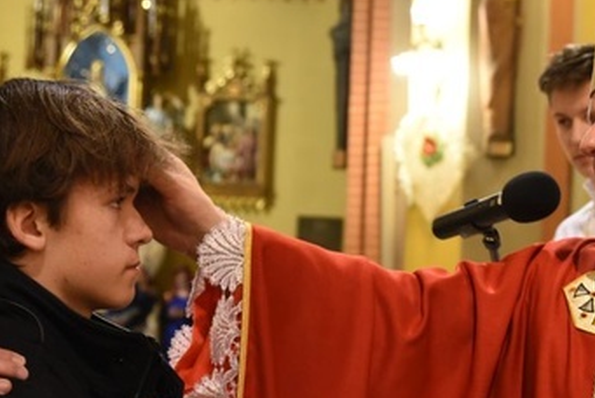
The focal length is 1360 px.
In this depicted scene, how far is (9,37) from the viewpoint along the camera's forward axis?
53.5ft

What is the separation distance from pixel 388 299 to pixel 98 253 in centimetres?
74

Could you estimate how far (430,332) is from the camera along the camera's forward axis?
90.6 inches

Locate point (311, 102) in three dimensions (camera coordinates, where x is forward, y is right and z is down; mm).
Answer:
(15954, 165, -1124)

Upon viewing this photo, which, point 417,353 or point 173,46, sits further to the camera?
point 173,46

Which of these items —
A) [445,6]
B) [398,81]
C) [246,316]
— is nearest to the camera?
[246,316]

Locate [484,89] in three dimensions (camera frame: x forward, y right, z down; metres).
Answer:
(8.57, 1.17, -0.68)

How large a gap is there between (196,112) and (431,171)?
23.6 feet

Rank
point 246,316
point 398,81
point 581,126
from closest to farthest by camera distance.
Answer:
point 246,316 < point 581,126 < point 398,81

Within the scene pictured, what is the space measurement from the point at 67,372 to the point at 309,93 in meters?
14.4

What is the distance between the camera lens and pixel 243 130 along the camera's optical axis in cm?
1588

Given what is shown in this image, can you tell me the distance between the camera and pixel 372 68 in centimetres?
1224

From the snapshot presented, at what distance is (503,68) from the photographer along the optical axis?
8.48m

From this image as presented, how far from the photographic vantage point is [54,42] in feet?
51.4

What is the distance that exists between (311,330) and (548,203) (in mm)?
456

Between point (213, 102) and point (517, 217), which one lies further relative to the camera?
point (213, 102)

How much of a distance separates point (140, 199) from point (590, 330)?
0.78 m

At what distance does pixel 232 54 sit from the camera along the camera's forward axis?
628 inches

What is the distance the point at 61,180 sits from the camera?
1652 millimetres

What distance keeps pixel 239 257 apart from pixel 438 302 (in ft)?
1.17

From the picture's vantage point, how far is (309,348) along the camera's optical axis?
2.25 meters

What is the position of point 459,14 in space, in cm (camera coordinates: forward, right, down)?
(888, 105, -119)

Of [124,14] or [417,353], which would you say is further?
[124,14]
